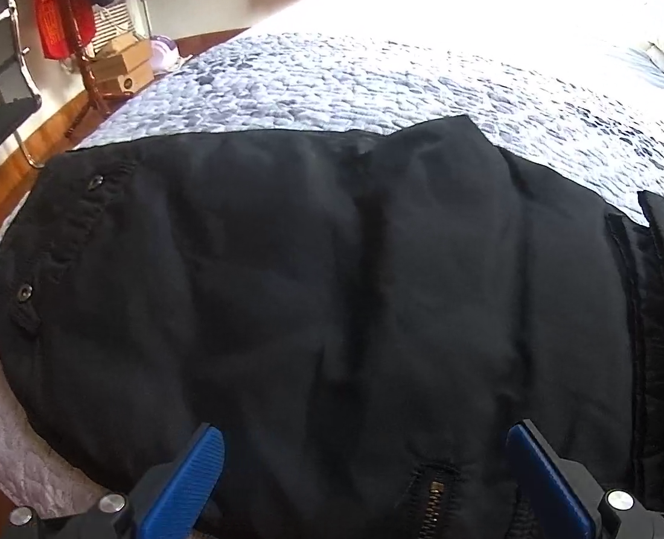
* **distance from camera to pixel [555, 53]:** 66 centimetres.
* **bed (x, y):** [304, 85]
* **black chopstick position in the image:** No black chopstick in this image.
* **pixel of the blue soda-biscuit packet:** Blue soda-biscuit packet not found.
